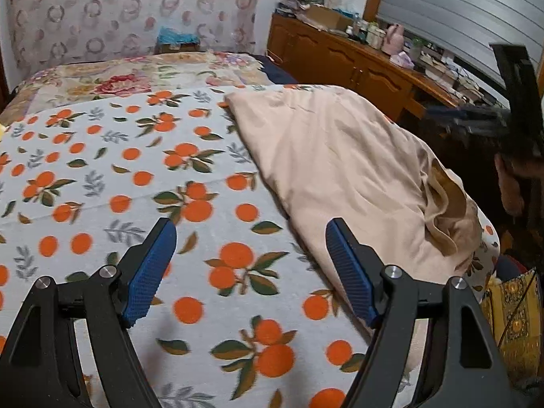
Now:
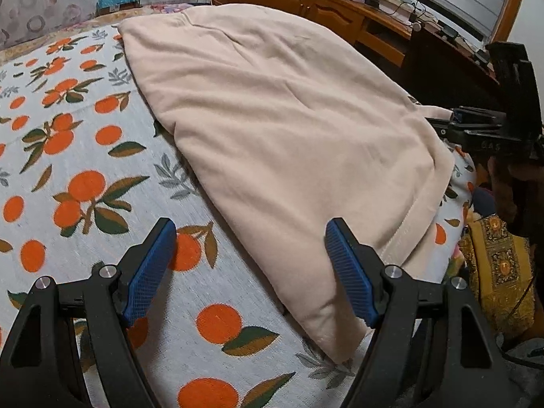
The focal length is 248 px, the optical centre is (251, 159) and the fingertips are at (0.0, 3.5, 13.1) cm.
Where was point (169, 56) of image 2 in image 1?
[280, 139]
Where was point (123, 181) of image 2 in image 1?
[269, 255]
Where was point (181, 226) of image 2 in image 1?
[315, 289]
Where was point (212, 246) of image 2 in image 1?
[335, 303]
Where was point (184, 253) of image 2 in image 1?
[317, 308]
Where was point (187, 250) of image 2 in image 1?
[319, 306]
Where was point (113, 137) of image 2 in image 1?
[252, 214]
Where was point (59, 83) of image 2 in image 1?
[177, 145]
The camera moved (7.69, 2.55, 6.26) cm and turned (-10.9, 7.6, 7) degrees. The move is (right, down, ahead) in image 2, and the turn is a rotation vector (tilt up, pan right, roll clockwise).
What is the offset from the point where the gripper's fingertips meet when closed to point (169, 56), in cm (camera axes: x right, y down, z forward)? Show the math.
Same point in image 1: (280, 139)
Lens distortion: too large to triangulate
Estimated depth ≈ 20.8 cm
Right of the camera ≈ -7.6 cm
Down from the camera ≈ -9.6 cm
From the fingertips = (right, down, depth) − fingertips = (-7.6, -9.6, 20.8) − (0.0, 3.5, 13.1) = (-7.6, -13.1, 7.7) cm
Between the fingers? no
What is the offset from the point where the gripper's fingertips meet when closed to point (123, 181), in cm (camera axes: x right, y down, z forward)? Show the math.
Same point in image 1: (269, 255)
Lens distortion: too large to triangulate
Estimated depth ≈ 14.4 cm
Right of the camera ≈ -8.2 cm
Down from the camera ≈ 1.4 cm
From the fingertips = (right, down, depth) − fingertips = (-8.2, 1.4, 14.4) − (0.0, 3.5, 13.1) = (-8.2, -2.1, 1.3) cm
Between the fingers? no
